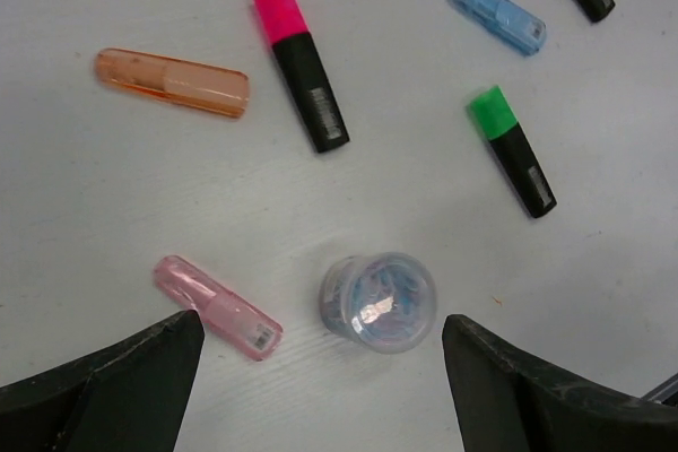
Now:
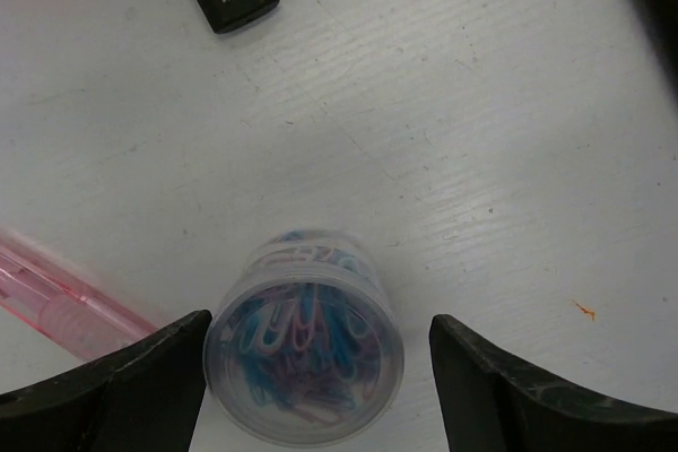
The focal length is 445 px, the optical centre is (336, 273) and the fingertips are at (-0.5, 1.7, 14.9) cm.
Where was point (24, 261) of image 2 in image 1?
[197, 272]
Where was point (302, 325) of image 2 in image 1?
[385, 286]
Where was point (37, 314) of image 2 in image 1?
[205, 305]
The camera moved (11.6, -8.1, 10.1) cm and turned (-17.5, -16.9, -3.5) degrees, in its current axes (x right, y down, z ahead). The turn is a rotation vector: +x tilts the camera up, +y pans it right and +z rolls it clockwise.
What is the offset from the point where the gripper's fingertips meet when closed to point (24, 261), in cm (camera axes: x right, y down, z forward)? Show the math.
Same point in image 1: (197, 272)
Lens distortion: small
Corrected for the turn = (197, 272) rotated by (17.5, 16.9, 3.5) degrees = (335, 129)
Shift in x = 335 - 24 = 311 px
Pixels from centre = 335 - 336 = -1 px
Depth = (focal length * move right - pixels from centre * move ahead) / shift = (445 * 11.6 - (-1) * 10.1) / 311 = (5162 - (-10.1)) / 311 = 5172.1 / 311 = 16.6 cm
Right of the camera: about -11.8 cm
Down from the camera: about -0.4 cm
Offset = (right, down, depth) - fingertips = (-11.8, -0.4, 16.6) - (-0.5, 1.7, 14.9) = (-11.3, -2.1, 1.7) cm
Between the fingers? no
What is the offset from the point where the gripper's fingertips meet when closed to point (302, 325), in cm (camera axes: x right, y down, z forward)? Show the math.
Same point in image 1: (385, 286)
Lens distortion: small
Corrected for the turn = (385, 286) rotated by (17.5, 16.9, 3.5) degrees = (536, 149)
Shift in x = 536 - 302 = 234 px
Pixels from centre = 536 - 336 = 200 px
Depth = (focal length * move right - pixels from centre * move ahead) / shift = (445 * 11.6 - 200 * 10.1) / 234 = (5162 - 2020) / 234 = 3142 / 234 = 13.4 cm
Right of the camera = (x - centre x) * depth / focal length = (302 - 336) * 13.4 / 445 = -1.0 cm
Down from the camera = (y - centre y) * depth / focal length = (325 - 273) * 13.4 / 445 = 1.6 cm
Offset = (right, down, depth) - fingertips = (-1.0, 1.6, 13.4) - (-0.5, 1.7, 14.9) = (-0.5, -0.1, -1.5) cm
Between the fingers? maybe
